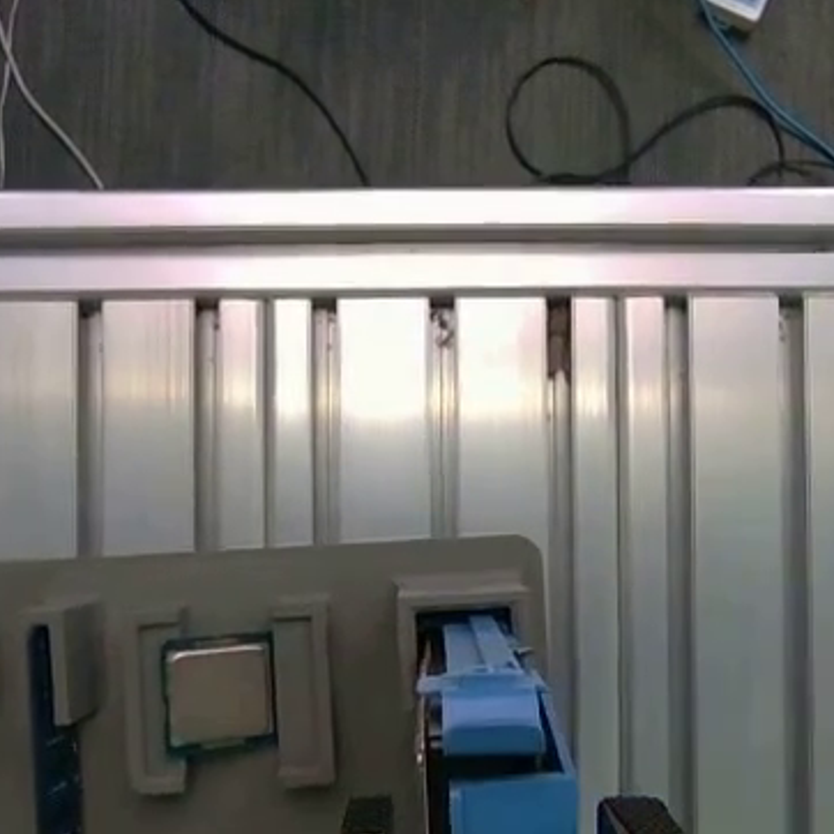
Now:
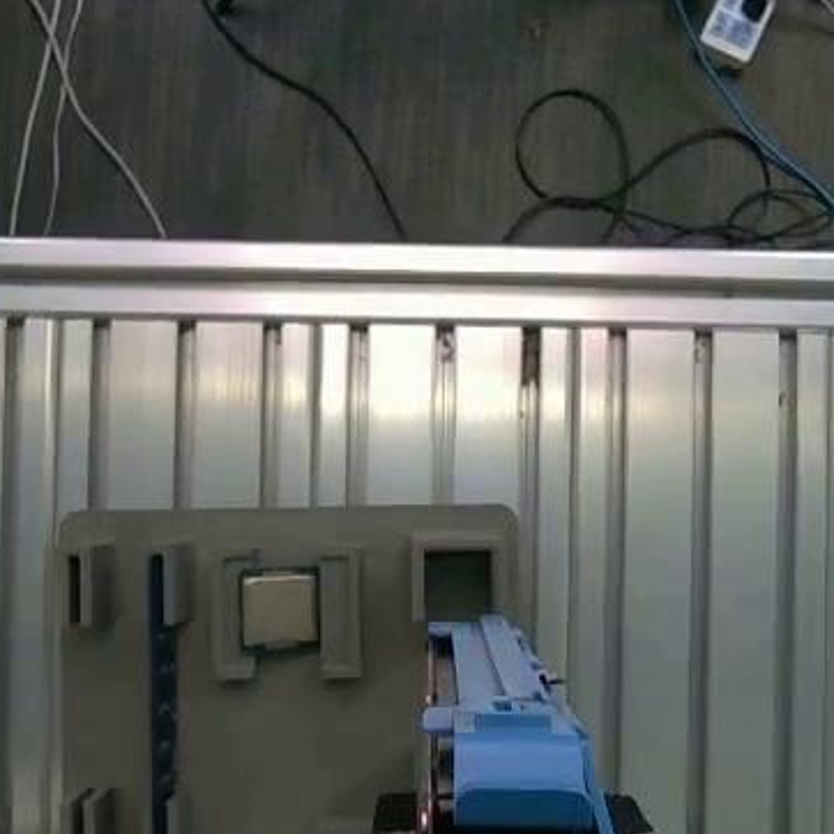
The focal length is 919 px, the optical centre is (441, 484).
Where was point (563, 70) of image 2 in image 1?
[556, 35]
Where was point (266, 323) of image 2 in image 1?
[198, 301]
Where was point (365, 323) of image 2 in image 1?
[332, 298]
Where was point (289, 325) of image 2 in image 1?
[229, 303]
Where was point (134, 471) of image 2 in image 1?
[24, 508]
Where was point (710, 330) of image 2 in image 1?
[799, 296]
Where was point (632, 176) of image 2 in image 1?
[634, 150]
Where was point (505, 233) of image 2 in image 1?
hidden
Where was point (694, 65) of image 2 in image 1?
[699, 27]
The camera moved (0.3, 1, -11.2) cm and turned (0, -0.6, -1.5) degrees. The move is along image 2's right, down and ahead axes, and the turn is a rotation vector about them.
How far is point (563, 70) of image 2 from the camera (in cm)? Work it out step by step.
In image 1: (556, 35)
Lens distortion: small
Without the rotation = (556, 35) rotated by (0, 0.6, 1.5) degrees = (578, 38)
Disparity in y = 38 − 70 = -32 px
Pixels from centre = 38 − 484 = -446 px
Depth = (focal length × move down − pixels from centre × move ahead) / disparity = (919 × 1 − (-446) × (-11.2)) / (-32) = (919 − 4995.2) / (-32) = -4076.2 / (-32) = 127.4 cm
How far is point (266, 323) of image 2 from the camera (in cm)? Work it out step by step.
In image 1: (198, 301)
Lens distortion: small
Without the rotation = (198, 301) rotated by (0, 0.6, 1.5) degrees = (213, 295)
Disparity in x = 213 − 266 = -53 px
Pixels from centre = 213 − 441 = -228 px
Depth = (focal length × move right − pixels from centre × move ahead) / disparity = (919 × 0.3 − (-228) × (-11.2)) / (-53) = (275.7 − 2553.6) / (-53) = -2277.9 / (-53) = 43.0 cm
